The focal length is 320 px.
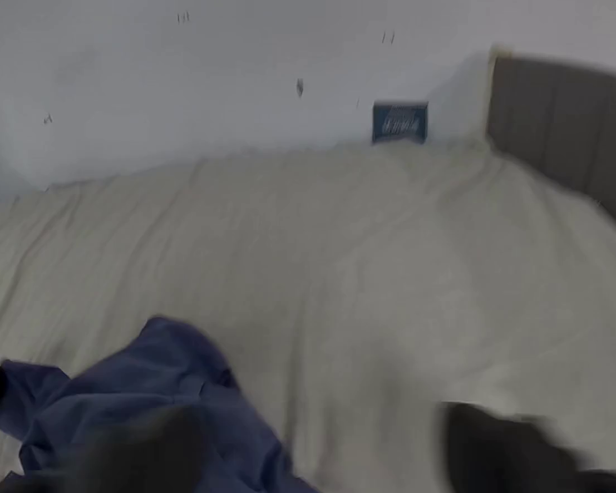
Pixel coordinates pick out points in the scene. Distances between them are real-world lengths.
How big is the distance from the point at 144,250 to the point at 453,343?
46.6 cm

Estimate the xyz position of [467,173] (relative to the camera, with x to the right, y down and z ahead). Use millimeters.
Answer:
(340, -160, 611)

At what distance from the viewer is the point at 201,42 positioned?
2.680ft

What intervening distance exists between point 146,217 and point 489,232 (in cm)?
61.7

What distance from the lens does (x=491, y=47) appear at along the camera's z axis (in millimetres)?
785

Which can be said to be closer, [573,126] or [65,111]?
[573,126]

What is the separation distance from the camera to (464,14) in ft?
2.431

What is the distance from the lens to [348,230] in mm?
460

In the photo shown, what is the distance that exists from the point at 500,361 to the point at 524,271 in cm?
15.2

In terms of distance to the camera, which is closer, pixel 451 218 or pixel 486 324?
pixel 486 324

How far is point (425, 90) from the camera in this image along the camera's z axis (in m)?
0.890

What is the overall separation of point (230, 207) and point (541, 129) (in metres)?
0.703

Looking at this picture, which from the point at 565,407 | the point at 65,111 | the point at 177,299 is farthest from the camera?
the point at 65,111

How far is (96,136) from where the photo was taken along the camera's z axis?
959 mm

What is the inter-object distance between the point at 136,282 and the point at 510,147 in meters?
0.888

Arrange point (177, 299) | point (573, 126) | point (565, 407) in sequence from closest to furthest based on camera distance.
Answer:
point (565, 407)
point (177, 299)
point (573, 126)

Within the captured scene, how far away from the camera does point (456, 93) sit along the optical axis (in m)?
0.886

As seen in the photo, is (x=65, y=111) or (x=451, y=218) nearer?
(x=451, y=218)

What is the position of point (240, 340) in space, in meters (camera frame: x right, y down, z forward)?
(-0.070, 0.096, 0.311)

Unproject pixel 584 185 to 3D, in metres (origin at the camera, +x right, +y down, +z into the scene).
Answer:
(0.518, -0.126, 0.438)

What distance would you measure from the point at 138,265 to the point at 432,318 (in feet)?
1.365

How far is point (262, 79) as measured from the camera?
2.914ft

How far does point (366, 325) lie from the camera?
311mm
